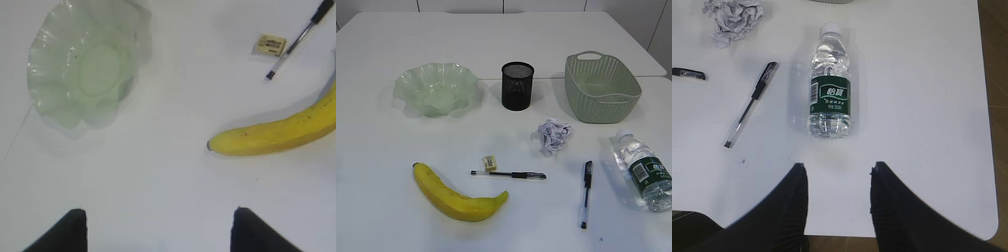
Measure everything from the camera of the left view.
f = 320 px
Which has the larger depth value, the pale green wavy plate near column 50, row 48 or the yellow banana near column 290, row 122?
The pale green wavy plate

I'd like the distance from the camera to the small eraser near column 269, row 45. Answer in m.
Approximately 0.409 meters

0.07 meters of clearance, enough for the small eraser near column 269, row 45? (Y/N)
Y

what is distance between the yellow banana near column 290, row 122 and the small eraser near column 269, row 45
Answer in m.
Approximately 0.112 meters

